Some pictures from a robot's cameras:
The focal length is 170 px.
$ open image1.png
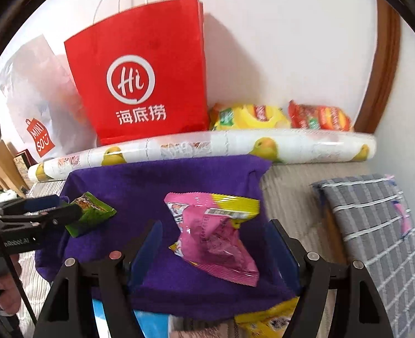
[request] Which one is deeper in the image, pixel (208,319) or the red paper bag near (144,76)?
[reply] red paper bag near (144,76)
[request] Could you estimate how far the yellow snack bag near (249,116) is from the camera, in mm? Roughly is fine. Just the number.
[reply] 309
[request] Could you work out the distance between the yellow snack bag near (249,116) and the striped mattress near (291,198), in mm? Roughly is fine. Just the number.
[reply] 169
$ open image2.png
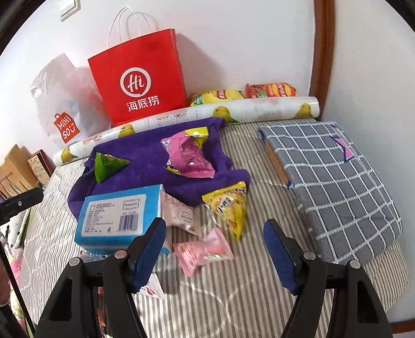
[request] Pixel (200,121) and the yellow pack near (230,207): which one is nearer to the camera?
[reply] yellow pack near (230,207)
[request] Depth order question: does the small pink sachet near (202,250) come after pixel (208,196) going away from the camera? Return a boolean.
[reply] false
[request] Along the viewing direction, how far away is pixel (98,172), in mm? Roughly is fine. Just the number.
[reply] 323
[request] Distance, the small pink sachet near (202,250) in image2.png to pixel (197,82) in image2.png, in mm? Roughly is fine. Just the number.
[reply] 477
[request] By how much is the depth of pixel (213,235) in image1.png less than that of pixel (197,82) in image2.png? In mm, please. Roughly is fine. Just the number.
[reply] 353
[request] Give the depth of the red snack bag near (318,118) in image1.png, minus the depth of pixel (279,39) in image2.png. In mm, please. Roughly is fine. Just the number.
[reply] -80
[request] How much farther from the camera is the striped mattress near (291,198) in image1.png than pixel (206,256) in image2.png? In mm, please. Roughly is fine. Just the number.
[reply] 39
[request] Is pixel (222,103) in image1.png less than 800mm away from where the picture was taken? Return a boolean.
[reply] true
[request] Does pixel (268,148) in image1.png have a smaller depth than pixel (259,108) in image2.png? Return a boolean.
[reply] true
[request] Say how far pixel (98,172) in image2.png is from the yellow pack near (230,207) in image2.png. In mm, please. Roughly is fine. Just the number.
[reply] 299
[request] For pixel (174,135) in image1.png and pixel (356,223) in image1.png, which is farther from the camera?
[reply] pixel (174,135) in image1.png
